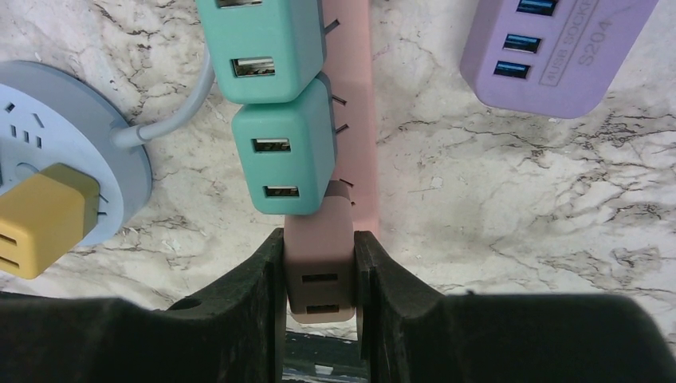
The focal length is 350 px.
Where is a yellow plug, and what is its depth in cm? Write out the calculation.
Position in the image: (50, 203)
Edges: (16, 186), (68, 250)
Apparent size = sqrt((68 - 16)^2 + (250 - 186)^2) = 82 px
Real size ≈ 4.0 cm
Depth = focal length * real size / apparent size = 350 * 4.0 / 82 = 17.1 cm
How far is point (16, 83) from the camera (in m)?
0.164
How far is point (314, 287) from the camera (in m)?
0.124
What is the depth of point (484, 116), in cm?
17.0
